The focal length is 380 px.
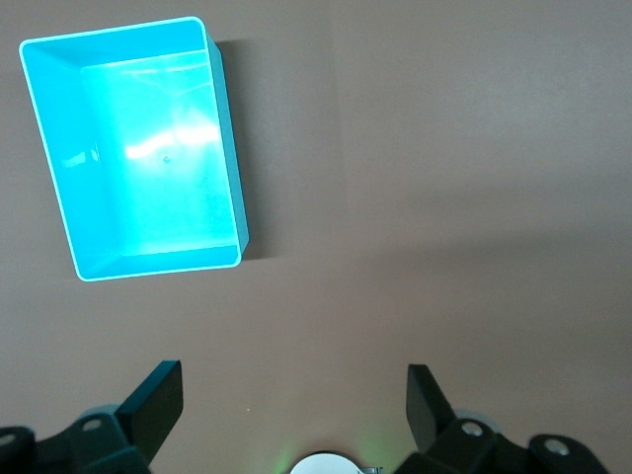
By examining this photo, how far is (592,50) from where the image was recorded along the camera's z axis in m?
0.549

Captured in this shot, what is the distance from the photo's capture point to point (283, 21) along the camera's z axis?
0.553 m

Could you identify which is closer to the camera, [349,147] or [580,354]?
[349,147]

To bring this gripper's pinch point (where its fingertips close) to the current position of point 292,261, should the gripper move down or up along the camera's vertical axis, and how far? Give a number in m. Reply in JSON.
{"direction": "up", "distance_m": 0.029}

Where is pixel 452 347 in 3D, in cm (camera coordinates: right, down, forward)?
(23.0, 18.2, 65.5)

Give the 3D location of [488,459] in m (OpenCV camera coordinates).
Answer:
(0.043, 0.055, 0.095)

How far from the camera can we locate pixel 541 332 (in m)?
0.644

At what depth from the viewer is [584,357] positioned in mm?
652

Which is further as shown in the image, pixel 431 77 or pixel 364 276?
pixel 364 276

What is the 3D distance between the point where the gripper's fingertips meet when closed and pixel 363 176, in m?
0.470

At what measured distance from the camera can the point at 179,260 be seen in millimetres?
586

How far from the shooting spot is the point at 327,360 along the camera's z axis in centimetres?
66.8

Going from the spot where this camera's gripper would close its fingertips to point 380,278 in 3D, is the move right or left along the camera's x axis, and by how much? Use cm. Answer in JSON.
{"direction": "right", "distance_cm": 11.2}

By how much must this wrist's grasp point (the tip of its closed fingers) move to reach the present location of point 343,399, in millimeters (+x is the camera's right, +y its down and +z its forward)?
(53, 221, 520)

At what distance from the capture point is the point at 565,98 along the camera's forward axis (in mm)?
564

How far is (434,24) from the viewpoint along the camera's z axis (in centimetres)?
54.8

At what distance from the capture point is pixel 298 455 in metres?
0.713

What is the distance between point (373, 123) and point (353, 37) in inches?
5.00

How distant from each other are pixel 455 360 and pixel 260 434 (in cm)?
38.0

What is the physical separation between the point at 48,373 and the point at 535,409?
881mm

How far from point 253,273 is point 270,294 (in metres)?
0.047

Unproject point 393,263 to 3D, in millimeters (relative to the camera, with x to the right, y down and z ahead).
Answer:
(122, 36, 627)

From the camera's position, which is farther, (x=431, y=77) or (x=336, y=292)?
(x=336, y=292)

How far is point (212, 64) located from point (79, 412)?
0.664m

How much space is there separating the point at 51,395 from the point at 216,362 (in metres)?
0.321
